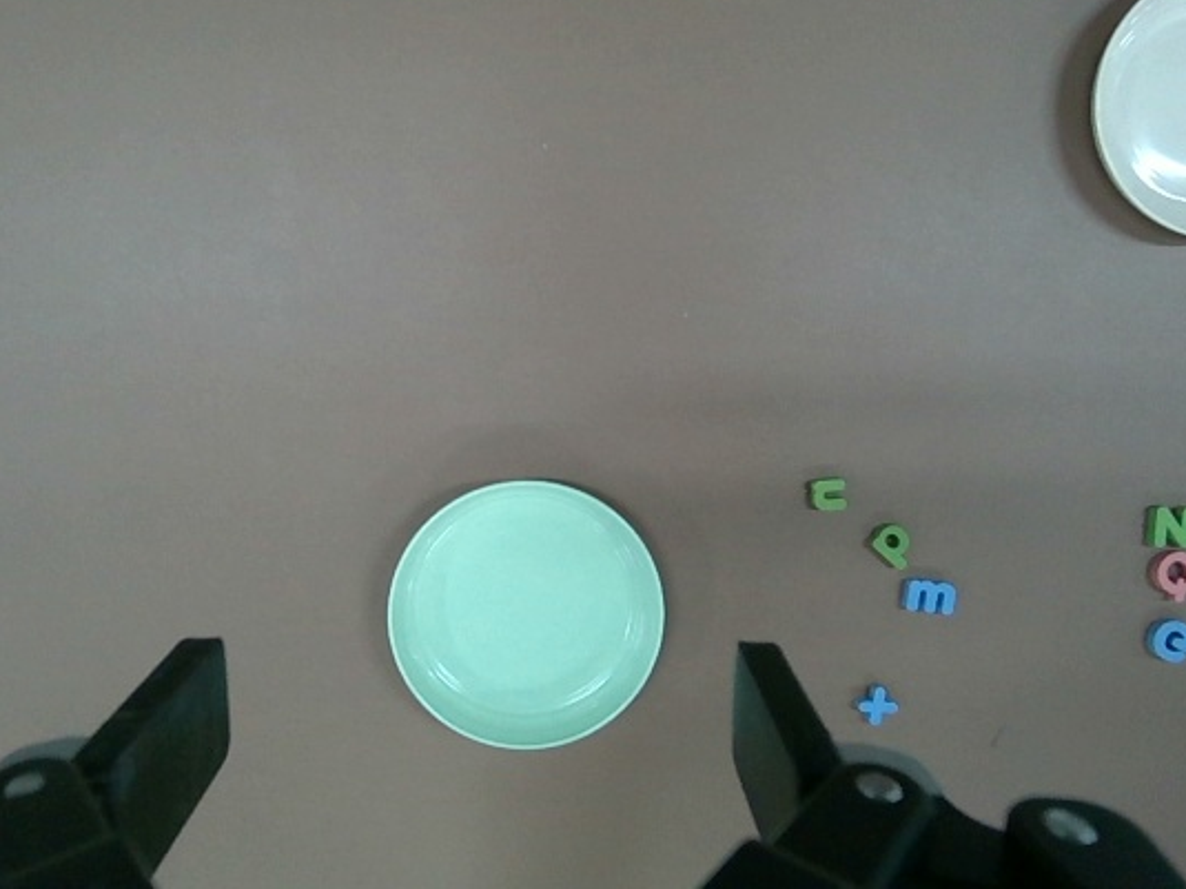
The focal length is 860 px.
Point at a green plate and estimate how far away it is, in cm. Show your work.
Pixel: (526, 610)
Endpoints: (386, 616), (666, 616)
Span in pixels = 666 - 386 = 280 px
Physical span ≈ 20.2 cm
Distance = focal length · physical span / span in pixels = 860 · 20.2 / 280 = 62.0 cm
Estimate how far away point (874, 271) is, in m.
0.636
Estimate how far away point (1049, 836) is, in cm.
9.4
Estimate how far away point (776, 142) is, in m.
0.628
